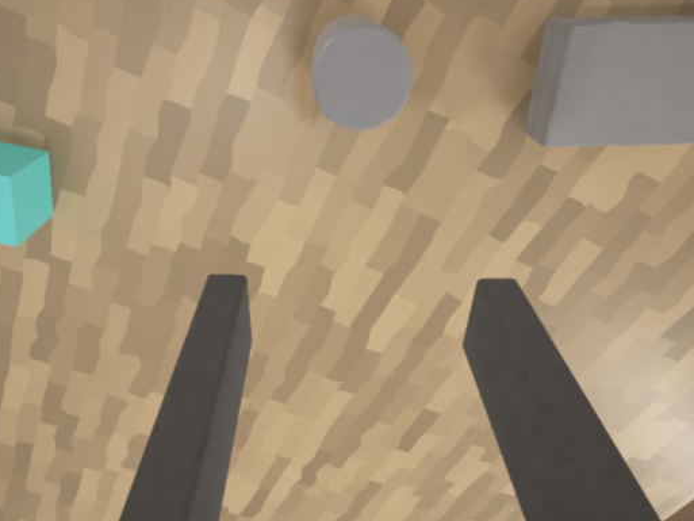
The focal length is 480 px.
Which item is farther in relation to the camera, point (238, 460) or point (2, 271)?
point (238, 460)

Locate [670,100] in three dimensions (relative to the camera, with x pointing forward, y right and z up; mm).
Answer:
(208, 133, 66)

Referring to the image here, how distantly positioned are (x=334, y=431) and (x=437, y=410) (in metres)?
0.072

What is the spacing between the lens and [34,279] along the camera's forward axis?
0.855 ft

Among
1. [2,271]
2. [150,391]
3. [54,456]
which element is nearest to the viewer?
[2,271]

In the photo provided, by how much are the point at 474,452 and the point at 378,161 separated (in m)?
0.235

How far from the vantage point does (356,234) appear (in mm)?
258

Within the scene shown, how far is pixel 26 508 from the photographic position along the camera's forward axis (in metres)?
0.366

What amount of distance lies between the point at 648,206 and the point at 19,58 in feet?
1.025

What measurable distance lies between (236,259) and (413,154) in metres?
0.109

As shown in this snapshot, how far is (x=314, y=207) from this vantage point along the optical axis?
0.816 ft

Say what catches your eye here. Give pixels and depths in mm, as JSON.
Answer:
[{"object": "cylinder", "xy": [360, 73], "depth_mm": 167}, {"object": "block", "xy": [632, 79], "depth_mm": 202}]

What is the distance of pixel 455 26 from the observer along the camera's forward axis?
21.0 cm

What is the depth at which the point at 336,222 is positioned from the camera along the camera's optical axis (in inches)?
10.00

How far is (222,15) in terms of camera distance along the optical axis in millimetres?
201

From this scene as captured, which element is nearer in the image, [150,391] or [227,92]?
[227,92]

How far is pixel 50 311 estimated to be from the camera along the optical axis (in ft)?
0.894

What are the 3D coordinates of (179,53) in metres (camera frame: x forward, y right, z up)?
(0.207, -0.074, 0.091)
